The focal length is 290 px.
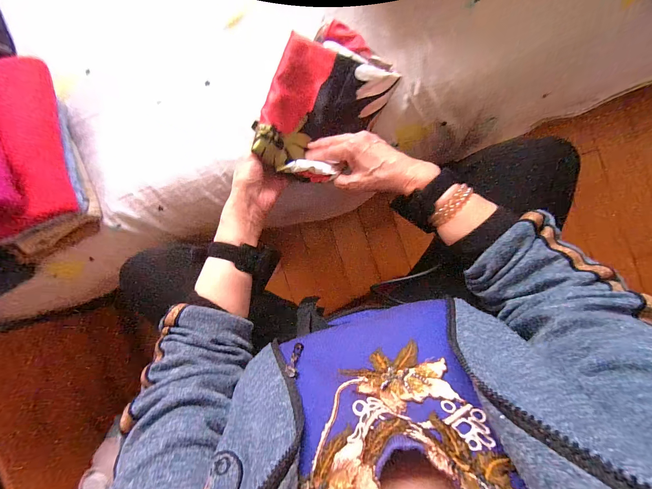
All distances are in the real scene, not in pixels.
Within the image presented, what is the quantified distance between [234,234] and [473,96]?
0.419 meters

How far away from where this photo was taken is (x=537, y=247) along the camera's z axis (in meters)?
0.295

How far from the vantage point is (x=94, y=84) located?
49.8cm

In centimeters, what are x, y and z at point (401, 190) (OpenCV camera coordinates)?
(9.4, -6.7, 35.5)

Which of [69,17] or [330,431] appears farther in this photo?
[69,17]

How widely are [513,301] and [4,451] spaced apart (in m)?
0.901

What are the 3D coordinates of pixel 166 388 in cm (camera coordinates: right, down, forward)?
(-14.9, 13.5, 26.6)

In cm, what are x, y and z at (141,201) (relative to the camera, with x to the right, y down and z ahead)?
(-31.9, -7.4, 49.3)

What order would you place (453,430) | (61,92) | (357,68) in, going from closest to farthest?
(453,430) < (357,68) < (61,92)

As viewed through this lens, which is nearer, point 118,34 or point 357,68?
point 357,68

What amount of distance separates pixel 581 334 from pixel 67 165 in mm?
690

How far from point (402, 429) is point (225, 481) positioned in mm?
117

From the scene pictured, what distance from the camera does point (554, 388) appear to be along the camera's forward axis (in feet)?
0.603

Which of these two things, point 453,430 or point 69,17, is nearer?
point 453,430

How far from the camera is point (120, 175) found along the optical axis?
19.84 inches

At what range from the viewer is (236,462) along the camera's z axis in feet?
0.622

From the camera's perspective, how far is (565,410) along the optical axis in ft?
0.561

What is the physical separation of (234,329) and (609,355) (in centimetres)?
33.1

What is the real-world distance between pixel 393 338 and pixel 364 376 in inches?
2.38

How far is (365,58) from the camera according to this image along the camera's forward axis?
0.407m

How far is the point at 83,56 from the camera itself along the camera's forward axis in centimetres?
50.5

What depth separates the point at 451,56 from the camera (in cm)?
42.3

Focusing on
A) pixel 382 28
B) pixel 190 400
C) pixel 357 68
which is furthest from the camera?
pixel 382 28
